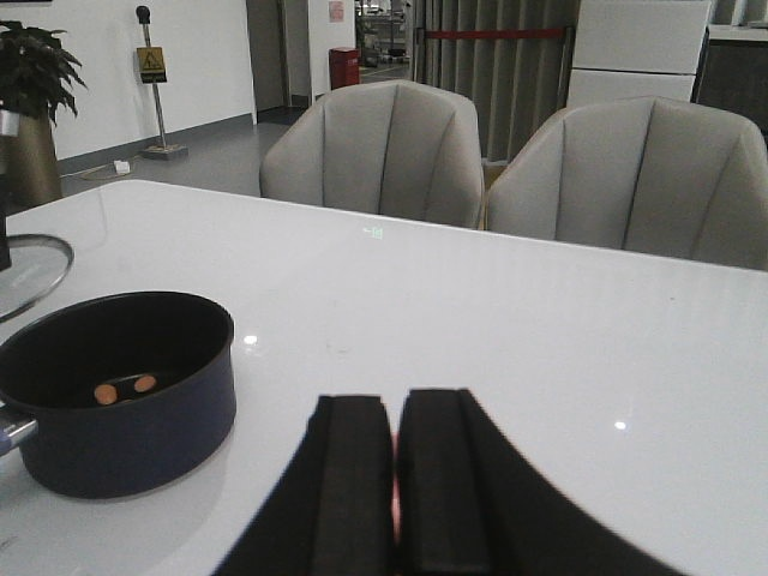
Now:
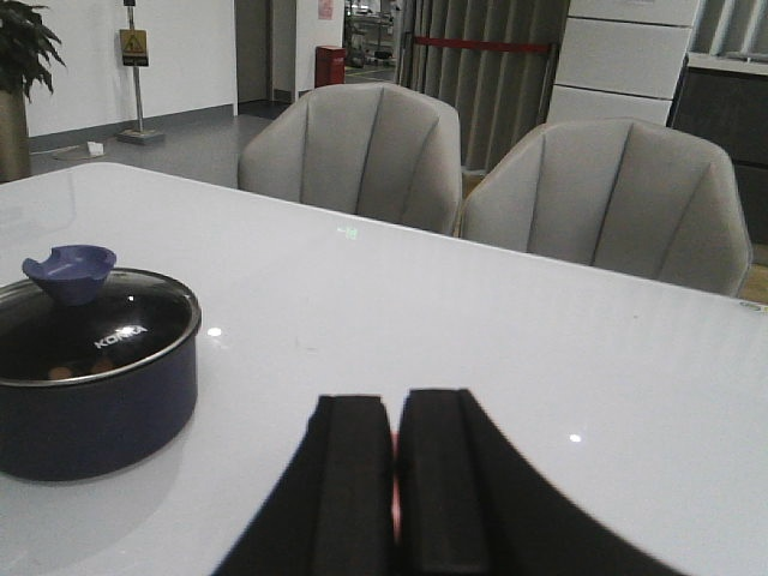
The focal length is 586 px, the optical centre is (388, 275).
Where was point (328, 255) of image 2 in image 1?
[354, 256]
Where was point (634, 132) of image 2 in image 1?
[657, 110]
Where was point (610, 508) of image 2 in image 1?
[658, 497]
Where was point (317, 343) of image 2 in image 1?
[350, 346]
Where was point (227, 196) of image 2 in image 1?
[251, 204]
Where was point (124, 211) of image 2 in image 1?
[153, 227]
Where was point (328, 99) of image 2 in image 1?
[343, 100]
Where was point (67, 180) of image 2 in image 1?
[97, 200]
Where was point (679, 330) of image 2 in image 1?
[719, 310]
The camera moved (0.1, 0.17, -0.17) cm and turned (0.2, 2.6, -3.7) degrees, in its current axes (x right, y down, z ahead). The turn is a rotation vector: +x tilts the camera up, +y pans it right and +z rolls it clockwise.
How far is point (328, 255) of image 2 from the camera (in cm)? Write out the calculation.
Match in image 1: (354, 256)
Lens distortion: small
Corrected for the turn = (354, 256) rotated by (-0.2, -2.6, 3.7) degrees = (328, 255)
Disparity in x = 328 - 328 = 0 px, too small to triangulate
Depth: about 81.4 cm
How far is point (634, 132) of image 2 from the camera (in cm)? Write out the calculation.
Match in image 1: (657, 110)
Lens distortion: small
Corrected for the turn = (657, 110) rotated by (-0.2, -2.6, 3.7) degrees = (635, 132)
Disparity in x = 635 - 634 = 1 px, too small to triangulate
Depth: about 108.0 cm
